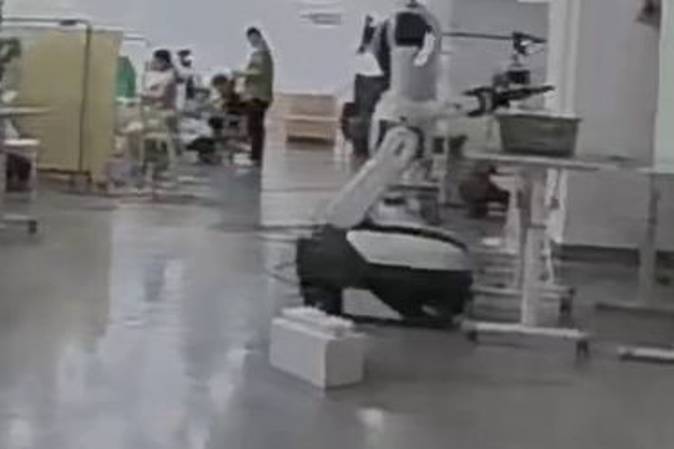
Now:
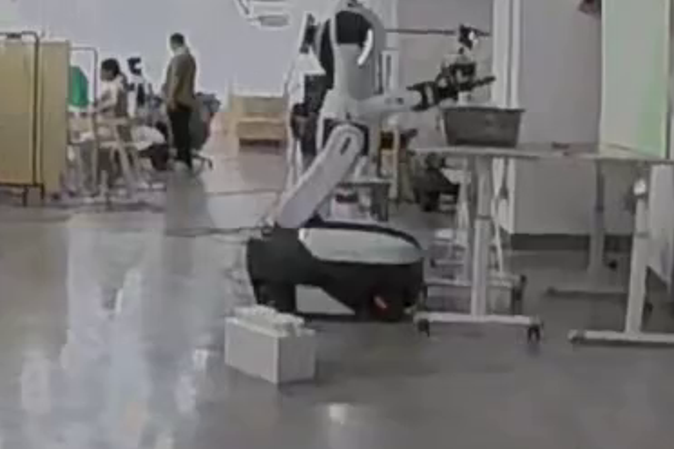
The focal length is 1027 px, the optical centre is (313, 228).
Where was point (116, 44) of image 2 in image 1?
[169, 35]
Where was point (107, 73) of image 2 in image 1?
[158, 64]
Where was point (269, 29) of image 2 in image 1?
[320, 27]
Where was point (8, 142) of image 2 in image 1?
[55, 128]
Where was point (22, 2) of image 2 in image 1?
out of view
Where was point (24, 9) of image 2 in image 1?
out of view
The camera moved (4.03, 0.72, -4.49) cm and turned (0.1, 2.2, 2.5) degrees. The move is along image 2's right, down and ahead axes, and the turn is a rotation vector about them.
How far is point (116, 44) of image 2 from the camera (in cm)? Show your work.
Same point in image 1: (169, 35)
Lens distortion: small
Corrected for the turn = (169, 35) rotated by (-0.1, -2.2, -2.5) degrees = (120, 43)
Parallax in x = 120 - 116 = 4 px, too small to triangulate
Estimated depth ≈ 723.2 cm
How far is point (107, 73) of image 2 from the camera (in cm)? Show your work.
Same point in image 1: (158, 64)
Lens distortion: small
Corrected for the turn = (158, 64) rotated by (-0.1, -2.2, -2.5) degrees = (110, 73)
Parallax in x = 110 - 107 = 3 px, too small to triangulate
Estimated depth ≈ 692.1 cm
